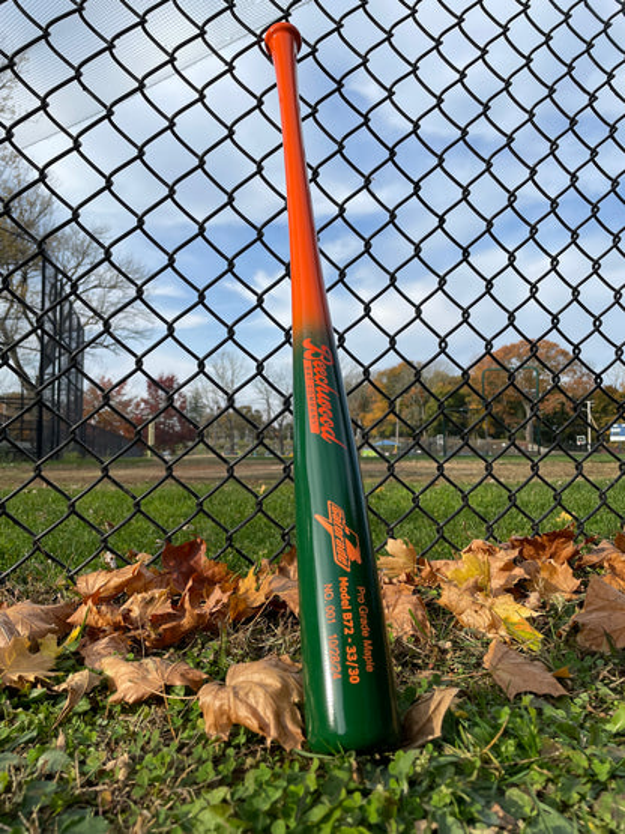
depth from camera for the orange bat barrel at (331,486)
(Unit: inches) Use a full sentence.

The camera sees the orange bat barrel at (331,486) at a depth of 31.0 inches.

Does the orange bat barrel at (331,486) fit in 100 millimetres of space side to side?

yes

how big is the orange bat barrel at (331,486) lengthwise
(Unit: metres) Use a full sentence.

Measured end to end, the orange bat barrel at (331,486) is approximately 0.720 metres.

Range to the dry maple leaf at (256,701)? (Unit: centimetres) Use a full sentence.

The z-distance from the camera to the dry maple leaf at (256,701) is 77.2 centimetres.

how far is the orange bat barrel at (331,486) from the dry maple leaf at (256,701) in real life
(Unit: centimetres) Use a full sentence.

Going straight from the dry maple leaf at (256,701) to the orange bat barrel at (331,486) covers 22.7 centimetres.

